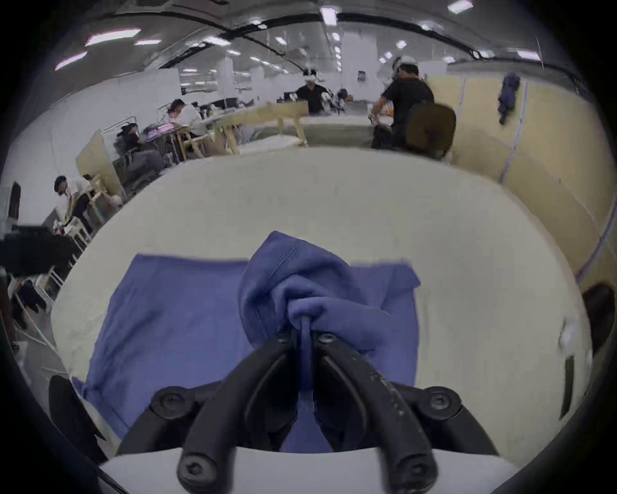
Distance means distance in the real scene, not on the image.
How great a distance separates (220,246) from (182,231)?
14.8 cm

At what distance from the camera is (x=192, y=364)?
172mm

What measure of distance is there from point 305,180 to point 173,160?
3705 millimetres

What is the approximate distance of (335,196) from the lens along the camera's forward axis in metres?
0.427

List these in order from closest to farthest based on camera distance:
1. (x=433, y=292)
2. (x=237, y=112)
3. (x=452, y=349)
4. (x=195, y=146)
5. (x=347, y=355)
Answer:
(x=347, y=355) → (x=452, y=349) → (x=433, y=292) → (x=237, y=112) → (x=195, y=146)

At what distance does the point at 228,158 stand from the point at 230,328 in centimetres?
83.5

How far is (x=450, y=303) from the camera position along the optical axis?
0.690ft

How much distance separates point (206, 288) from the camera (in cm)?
25.7

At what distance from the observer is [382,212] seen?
0.374m

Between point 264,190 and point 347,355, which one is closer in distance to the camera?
point 347,355

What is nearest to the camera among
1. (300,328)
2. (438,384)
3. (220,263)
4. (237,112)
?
(300,328)

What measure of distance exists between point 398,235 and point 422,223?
0.281 feet

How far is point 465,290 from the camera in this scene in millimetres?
219

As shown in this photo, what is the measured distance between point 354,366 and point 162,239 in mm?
483

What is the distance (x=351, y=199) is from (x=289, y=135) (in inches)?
51.49

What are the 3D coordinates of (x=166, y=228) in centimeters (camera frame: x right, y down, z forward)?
(-37.6, -5.0, 38.6)

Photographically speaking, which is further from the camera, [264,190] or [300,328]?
[264,190]

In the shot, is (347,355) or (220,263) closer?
(347,355)

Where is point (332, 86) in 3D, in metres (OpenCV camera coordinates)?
(0.760, -5.087, 4.286)

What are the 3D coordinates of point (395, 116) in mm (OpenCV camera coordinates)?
(624, -946, 1002)

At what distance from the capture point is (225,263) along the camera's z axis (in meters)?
0.292

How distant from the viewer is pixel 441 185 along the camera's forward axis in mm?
484

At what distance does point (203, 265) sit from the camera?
0.954 ft
